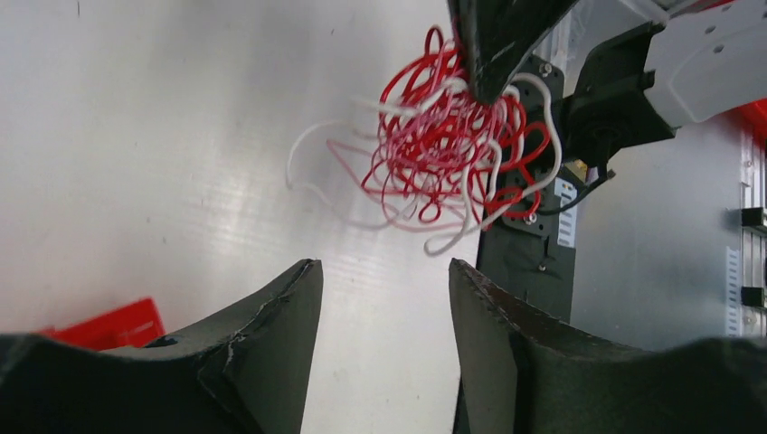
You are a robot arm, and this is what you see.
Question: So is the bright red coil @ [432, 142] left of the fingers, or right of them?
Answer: right

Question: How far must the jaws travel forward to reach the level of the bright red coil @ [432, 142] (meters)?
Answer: 0.066 m

